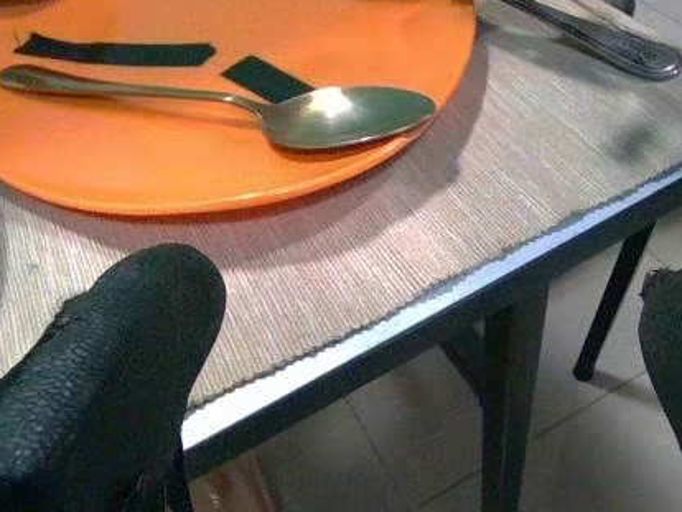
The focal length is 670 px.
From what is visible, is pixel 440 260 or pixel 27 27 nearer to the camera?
pixel 440 260

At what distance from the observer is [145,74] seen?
0.929 feet

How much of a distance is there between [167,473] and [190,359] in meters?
0.015

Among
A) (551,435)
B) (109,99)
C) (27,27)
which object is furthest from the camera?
(551,435)

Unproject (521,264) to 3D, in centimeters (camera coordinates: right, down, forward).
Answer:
(5.5, 0.3, 20.3)

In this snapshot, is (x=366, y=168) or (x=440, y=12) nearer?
(x=366, y=168)

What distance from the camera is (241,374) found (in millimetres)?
187

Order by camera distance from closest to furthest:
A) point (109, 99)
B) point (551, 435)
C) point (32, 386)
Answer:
1. point (32, 386)
2. point (109, 99)
3. point (551, 435)

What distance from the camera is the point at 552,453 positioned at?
33.01 inches

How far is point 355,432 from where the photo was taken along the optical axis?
88.9 cm

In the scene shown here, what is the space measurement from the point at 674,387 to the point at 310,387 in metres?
0.114

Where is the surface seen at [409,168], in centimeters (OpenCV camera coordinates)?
(2.4, -3.0, 23.0)

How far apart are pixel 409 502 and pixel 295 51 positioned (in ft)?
2.237

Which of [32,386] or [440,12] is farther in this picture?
[440,12]

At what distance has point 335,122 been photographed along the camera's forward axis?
22.0 centimetres

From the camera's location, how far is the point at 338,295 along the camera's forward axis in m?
0.200

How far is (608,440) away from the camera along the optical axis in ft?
2.741

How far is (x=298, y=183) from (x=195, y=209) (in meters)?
0.033

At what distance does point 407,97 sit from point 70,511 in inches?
7.28

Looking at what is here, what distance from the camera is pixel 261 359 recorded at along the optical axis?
0.620 feet

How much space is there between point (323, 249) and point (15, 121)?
0.141 meters

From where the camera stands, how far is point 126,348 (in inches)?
2.85

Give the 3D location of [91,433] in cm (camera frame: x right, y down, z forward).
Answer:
(-2.3, 1.7, 6.5)
